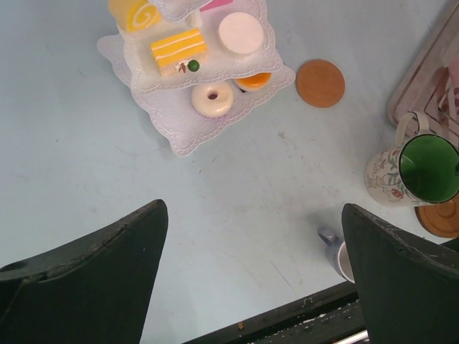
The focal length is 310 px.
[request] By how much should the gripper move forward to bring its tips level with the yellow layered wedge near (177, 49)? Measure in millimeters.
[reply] 272 millimeters
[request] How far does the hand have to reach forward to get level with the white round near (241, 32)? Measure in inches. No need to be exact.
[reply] 12 inches
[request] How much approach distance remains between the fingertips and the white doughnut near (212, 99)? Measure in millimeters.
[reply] 339 millimeters
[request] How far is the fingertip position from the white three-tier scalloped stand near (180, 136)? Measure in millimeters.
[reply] 379 millimeters
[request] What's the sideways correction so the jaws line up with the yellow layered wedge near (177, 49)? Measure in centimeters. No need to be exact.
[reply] left 9 centimeters
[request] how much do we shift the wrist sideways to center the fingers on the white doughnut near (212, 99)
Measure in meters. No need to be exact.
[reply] left 0.07 meters
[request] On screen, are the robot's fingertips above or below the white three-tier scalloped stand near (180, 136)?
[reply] below
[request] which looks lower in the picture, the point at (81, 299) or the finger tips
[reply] the point at (81, 299)
